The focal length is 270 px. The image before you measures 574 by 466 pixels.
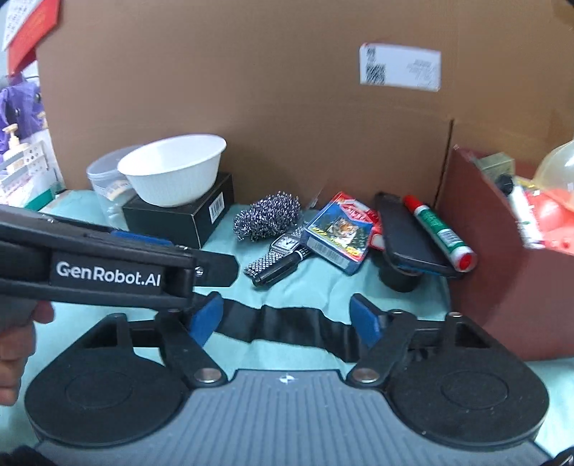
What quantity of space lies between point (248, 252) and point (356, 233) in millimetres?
100

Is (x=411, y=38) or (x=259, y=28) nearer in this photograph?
(x=411, y=38)

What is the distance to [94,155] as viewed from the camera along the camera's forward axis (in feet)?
1.113

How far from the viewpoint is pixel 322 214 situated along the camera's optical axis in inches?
9.70

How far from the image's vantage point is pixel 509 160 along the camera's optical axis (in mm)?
190

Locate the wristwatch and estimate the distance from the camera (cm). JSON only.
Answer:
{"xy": [283, 247], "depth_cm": 22.5}

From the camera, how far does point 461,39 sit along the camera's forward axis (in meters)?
0.154

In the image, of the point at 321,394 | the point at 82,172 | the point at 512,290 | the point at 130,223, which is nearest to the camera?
the point at 321,394

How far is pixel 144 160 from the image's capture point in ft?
0.831

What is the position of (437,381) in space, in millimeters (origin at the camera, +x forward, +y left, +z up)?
(50, -36, -35)

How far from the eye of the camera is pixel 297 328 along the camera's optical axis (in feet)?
0.573

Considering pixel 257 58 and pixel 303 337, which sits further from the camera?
pixel 257 58

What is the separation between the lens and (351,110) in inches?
9.01

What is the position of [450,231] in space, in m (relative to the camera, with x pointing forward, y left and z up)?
(0.183, -0.127, 0.005)

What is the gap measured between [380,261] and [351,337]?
8.4 centimetres

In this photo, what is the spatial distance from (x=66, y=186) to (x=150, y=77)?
352 millimetres

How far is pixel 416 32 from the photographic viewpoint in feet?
0.542

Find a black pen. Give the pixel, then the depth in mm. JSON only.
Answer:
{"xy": [283, 265], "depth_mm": 214}
